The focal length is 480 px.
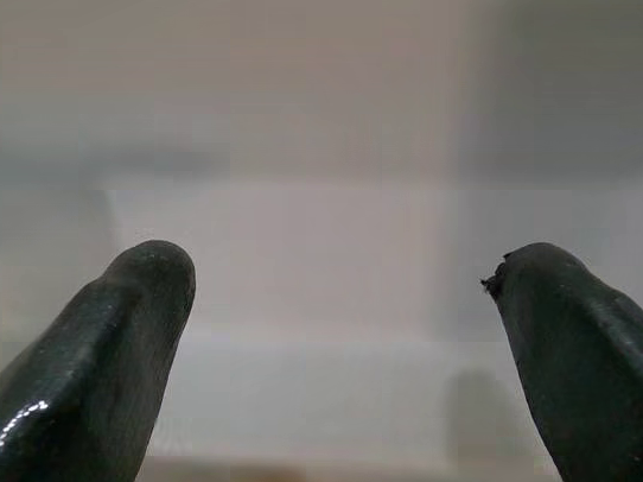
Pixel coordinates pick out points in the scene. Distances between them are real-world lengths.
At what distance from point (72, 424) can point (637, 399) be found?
0.228ft

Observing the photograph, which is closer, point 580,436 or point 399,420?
point 580,436

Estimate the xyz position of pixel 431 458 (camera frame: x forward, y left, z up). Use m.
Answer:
(0.202, -0.046, -0.091)

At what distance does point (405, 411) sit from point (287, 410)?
0.054 m

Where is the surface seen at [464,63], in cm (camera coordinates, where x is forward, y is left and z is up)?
(16.6, -4.9, 6.1)

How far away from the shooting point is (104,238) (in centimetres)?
21.4

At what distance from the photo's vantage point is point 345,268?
0.215 m

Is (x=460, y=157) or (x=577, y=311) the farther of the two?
(x=460, y=157)

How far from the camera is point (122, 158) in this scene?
19.4 cm

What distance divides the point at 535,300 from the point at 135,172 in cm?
16.5

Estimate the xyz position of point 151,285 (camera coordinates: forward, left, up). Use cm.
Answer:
(7.7, 2.8, -0.7)

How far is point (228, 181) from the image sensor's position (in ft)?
0.648

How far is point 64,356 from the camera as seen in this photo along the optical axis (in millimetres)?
60

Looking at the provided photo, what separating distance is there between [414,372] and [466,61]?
141 mm

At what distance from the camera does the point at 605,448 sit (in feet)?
0.220

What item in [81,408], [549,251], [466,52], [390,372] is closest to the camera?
[81,408]

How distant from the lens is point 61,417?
0.055 m

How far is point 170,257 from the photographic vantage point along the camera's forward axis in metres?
0.089

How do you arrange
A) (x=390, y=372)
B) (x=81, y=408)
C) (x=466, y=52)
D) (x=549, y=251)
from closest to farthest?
(x=81, y=408) < (x=549, y=251) < (x=466, y=52) < (x=390, y=372)

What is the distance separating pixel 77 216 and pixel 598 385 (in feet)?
0.676

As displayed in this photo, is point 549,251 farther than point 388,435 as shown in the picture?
No

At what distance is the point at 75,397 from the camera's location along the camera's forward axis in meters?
0.056
